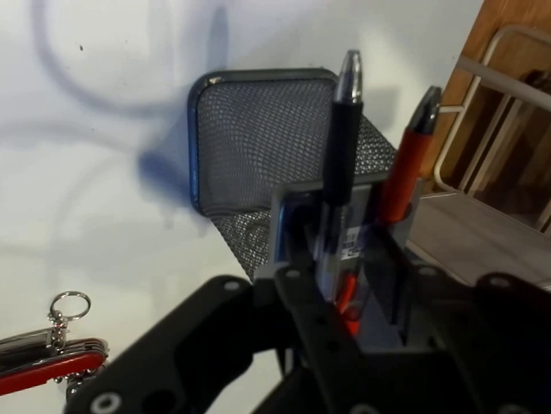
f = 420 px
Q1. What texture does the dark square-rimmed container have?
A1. It has a fine mesh texture.

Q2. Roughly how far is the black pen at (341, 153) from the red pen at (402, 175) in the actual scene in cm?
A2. 2.7cm

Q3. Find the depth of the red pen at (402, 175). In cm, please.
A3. 16.0cm

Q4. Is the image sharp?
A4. No, it's somewhat blurry

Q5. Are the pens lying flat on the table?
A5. No, they are standing with their tips pointing up in the photo.

